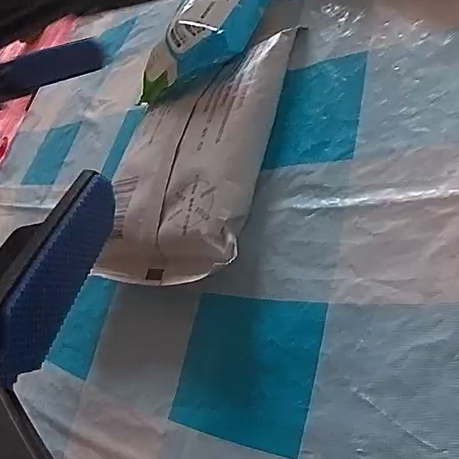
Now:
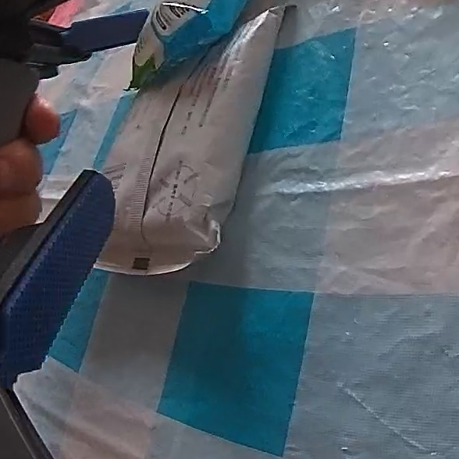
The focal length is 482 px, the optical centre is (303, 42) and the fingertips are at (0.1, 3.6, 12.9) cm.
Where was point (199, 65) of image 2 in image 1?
[213, 82]
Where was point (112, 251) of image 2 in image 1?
[123, 261]
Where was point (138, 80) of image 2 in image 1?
[149, 96]
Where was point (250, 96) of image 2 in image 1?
[264, 114]
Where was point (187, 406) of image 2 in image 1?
[200, 413]
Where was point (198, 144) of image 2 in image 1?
[215, 160]
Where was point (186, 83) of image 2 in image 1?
[201, 99]
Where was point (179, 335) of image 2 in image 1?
[191, 344]
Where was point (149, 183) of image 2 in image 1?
[164, 196]
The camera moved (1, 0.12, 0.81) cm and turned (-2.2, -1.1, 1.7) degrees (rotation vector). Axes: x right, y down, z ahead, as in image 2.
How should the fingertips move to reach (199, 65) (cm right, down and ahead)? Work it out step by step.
Match in image 1: (213, 82)
Lens distortion: small
Corrected for the turn = (213, 82) rotated by (2.2, 1.1, -1.7) degrees = (224, 66)
Parallax in x = 224 - 199 = 25 px
Pixels from centre = 224 - 303 = -79 px
Depth = (focal length × move right - pixels from centre × move ahead) / parallax = (482 × 1 - (-79) × 0.81) / 25 = (482 - (-63.99)) / 25 = 545.99 / 25 = 21.8 cm
Right of the camera = (x - centre x) × depth / focal length = (199 - 303) × 21.8 / 482 = -4.7 cm
Down from the camera = (y - centre y) × depth / focal length = (65 - 42) × 21.8 / 482 = 1.0 cm
Offset = (right, down, depth) - fingertips = (-4.7, 1.0, 21.8) - (0.1, 3.6, 12.9) = (-4.8, -2.6, 8.9) cm
Between the fingers? no
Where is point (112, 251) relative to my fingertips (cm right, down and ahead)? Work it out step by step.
Match in image 1: (123, 261)
Lens distortion: too large to triangulate
Depth by eye ≈ 17.4 cm
Right of the camera ≈ -7.8 cm
Down from the camera ≈ 8.6 cm
Offset = (right, down, depth) - fingertips = (-7.8, 8.6, 17.4) - (0.1, 3.6, 12.9) = (-7.9, 5.0, 4.5) cm
Between the fingers? no
